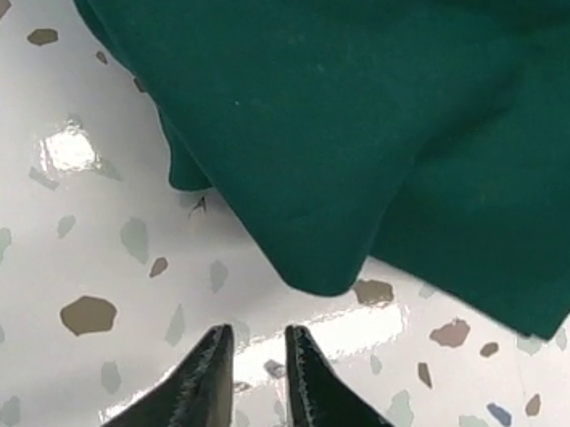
The spot at pixel (x=111, y=171) from the spot at pixel (x=520, y=364), distance, in meters? Round it. Digits only. Answer: 0.20
Estimate the distance from the camera to the spot at pixel (x=87, y=260). In meters, please. Round it. Digits only. Answer: 0.23
dist the spot at pixel (x=36, y=192) to the spot at pixel (x=351, y=210), in meters? Round it. Digits only. Answer: 0.12
